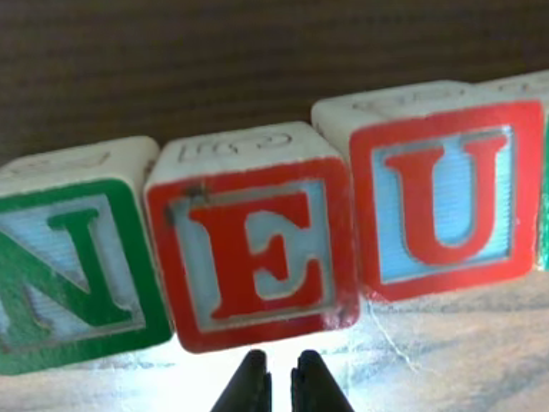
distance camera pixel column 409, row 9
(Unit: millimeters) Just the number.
90
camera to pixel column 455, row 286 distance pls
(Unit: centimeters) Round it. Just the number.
8
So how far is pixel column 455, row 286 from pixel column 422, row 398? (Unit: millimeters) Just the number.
61
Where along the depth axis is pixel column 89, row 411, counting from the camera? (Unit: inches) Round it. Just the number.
4
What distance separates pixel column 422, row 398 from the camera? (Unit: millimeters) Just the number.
123
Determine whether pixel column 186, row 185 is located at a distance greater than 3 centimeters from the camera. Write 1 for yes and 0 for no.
1
